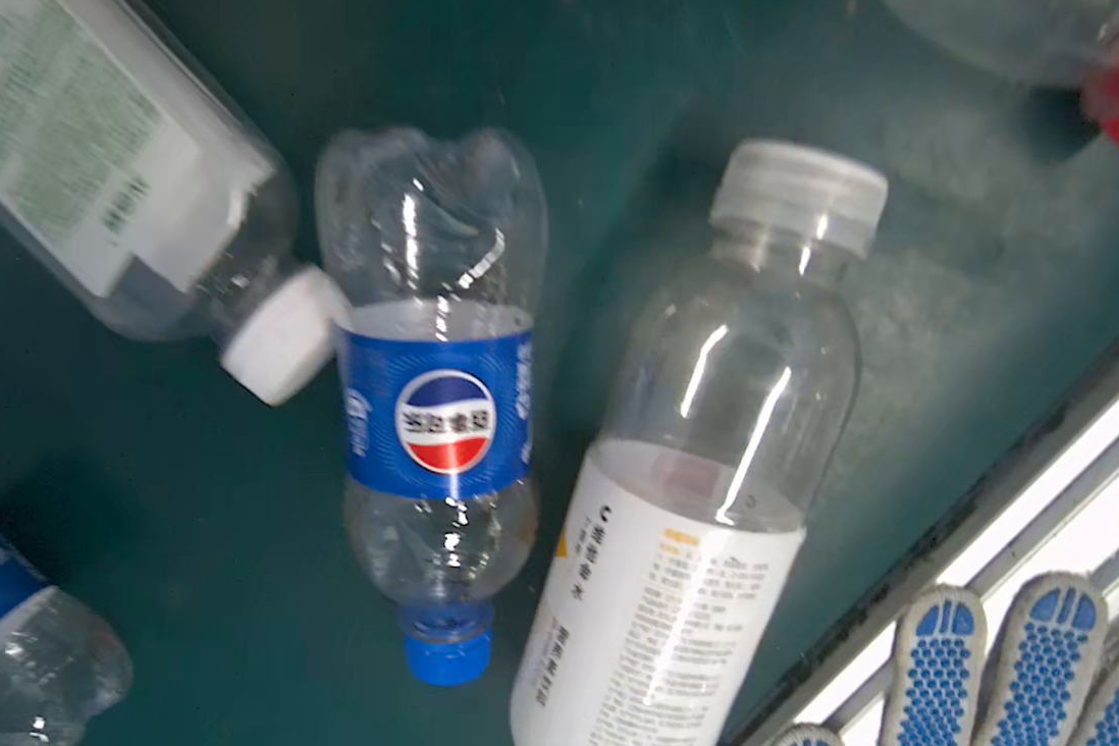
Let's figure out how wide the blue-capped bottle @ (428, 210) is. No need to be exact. Approximately 5 centimetres.
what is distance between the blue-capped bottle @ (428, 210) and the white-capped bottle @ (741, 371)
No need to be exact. Approximately 9 centimetres.
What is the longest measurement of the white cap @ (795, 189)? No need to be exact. Approximately 4 centimetres.
